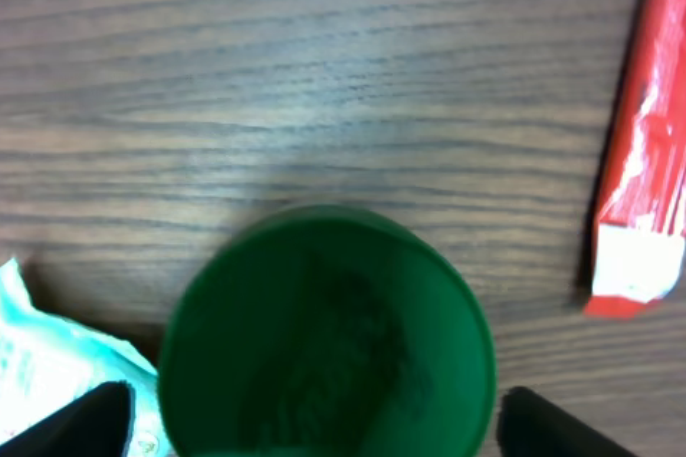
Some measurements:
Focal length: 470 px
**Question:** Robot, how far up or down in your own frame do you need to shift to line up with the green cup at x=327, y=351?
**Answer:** Up by 17 mm

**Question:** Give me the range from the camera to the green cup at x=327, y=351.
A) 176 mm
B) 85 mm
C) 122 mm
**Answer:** B

